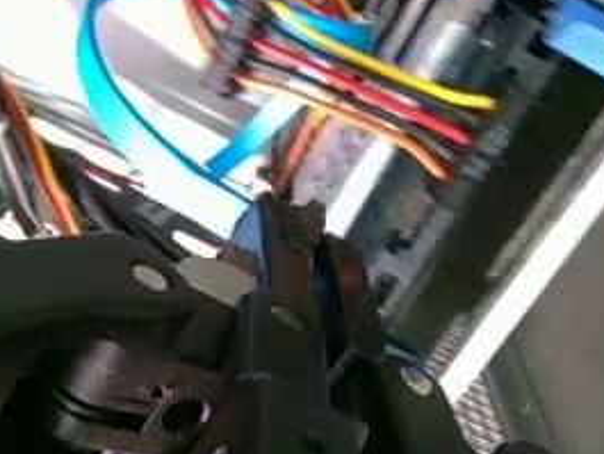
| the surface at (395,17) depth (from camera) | 23 centimeters |
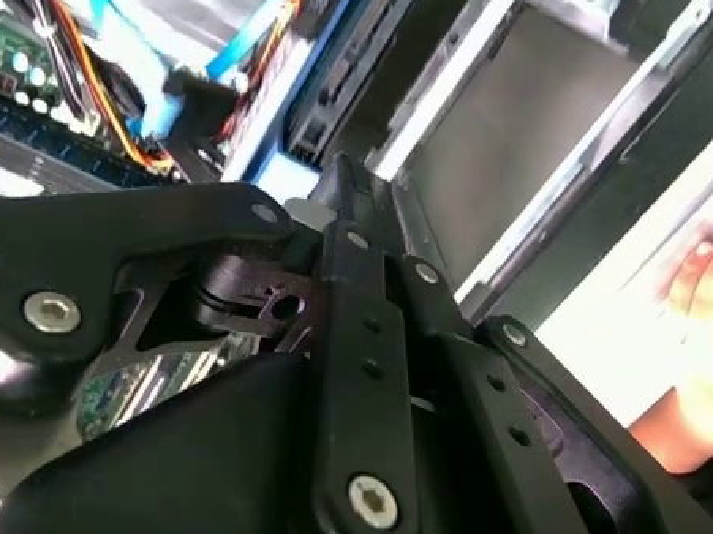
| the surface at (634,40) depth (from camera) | 16 centimeters |
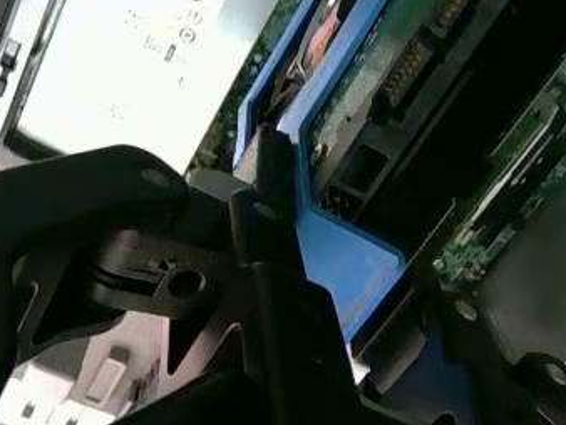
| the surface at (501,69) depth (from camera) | 12 centimeters |
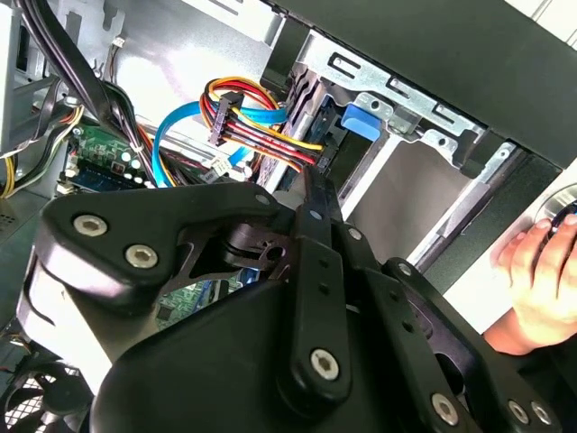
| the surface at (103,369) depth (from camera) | 6 centimeters |
